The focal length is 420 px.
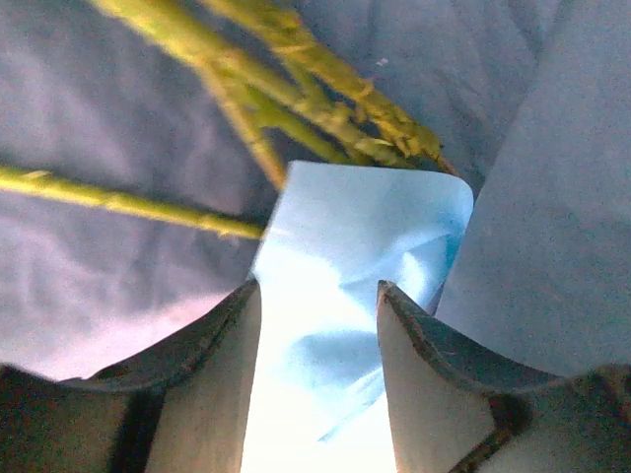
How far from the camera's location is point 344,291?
0.524ft

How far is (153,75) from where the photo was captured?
109 mm

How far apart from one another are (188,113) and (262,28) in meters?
0.03

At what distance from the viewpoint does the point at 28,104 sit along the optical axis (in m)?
0.10

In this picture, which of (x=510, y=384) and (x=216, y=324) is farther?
(x=216, y=324)

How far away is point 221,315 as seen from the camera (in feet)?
0.35

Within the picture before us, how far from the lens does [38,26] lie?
9.3 centimetres

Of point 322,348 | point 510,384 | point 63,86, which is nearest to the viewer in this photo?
point 510,384

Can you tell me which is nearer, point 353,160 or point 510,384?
point 510,384

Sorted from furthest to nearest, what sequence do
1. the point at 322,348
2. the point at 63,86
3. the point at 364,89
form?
1. the point at 322,348
2. the point at 364,89
3. the point at 63,86

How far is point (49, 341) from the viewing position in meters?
0.13

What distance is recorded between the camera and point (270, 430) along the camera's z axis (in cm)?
19.0

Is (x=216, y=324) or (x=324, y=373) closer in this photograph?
(x=216, y=324)

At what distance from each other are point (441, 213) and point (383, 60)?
59 millimetres

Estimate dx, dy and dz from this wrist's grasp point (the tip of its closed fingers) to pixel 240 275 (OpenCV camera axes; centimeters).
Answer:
(-2.7, -0.5, 0.2)

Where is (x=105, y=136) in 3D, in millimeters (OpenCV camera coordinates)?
(-54, -26, 110)

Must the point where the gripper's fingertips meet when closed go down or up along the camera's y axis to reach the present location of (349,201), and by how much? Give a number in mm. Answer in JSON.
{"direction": "up", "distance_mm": 30}

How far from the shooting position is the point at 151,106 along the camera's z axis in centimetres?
11.2

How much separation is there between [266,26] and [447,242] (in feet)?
0.35

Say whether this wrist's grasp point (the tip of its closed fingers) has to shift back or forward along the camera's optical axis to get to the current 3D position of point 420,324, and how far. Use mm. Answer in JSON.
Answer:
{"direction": "back", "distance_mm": 50}

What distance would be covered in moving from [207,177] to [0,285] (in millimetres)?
62

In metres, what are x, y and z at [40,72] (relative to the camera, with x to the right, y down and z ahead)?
(-0.063, -0.038, 0.097)

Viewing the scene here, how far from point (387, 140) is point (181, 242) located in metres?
0.08

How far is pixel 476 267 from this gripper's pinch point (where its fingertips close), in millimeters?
77

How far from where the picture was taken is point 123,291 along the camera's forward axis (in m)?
0.13

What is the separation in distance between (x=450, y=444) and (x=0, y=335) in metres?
0.12

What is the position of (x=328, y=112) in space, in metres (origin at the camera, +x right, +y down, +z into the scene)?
(0.004, -0.038, 0.132)
